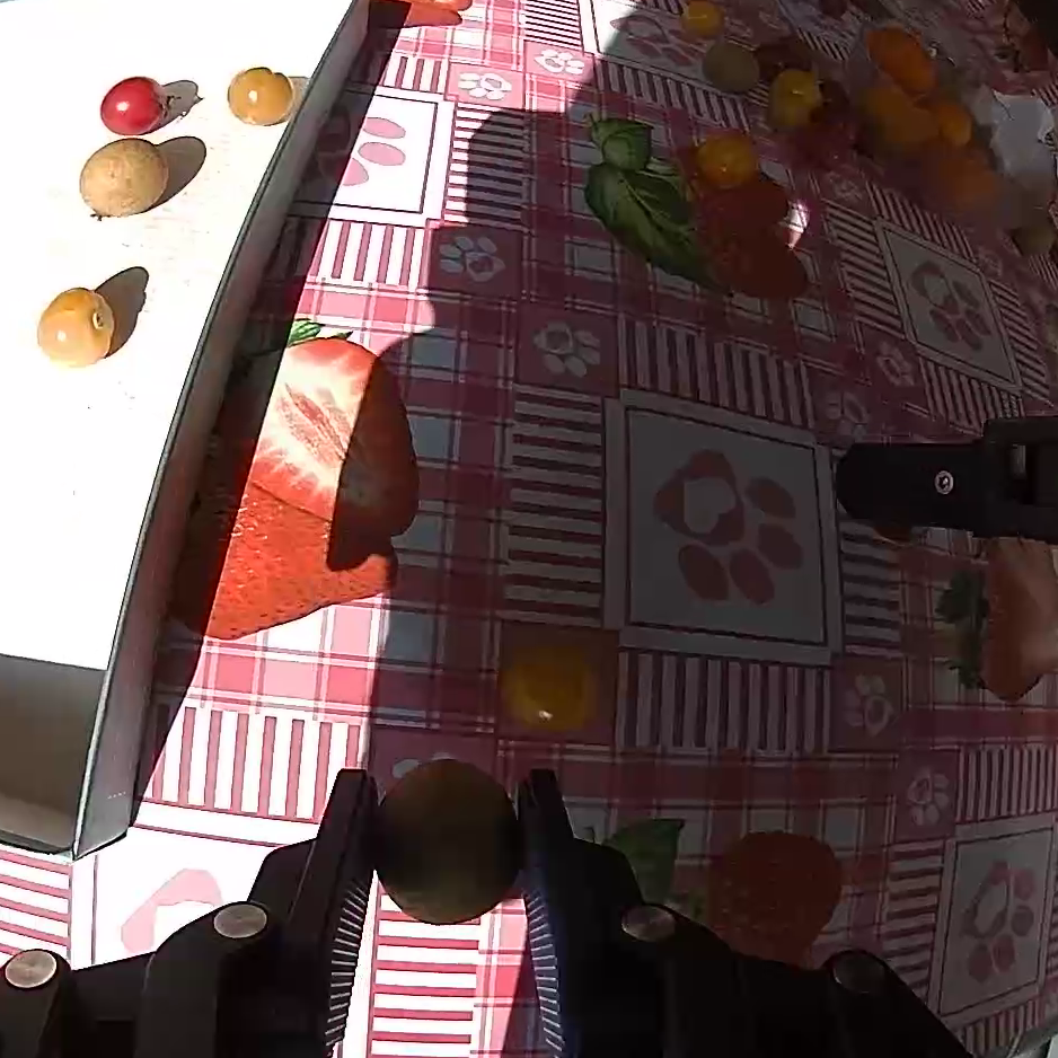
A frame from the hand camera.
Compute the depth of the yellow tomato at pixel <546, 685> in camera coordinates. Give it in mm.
152
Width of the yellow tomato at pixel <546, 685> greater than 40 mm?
No
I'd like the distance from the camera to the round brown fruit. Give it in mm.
106
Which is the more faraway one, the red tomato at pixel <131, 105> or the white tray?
red tomato
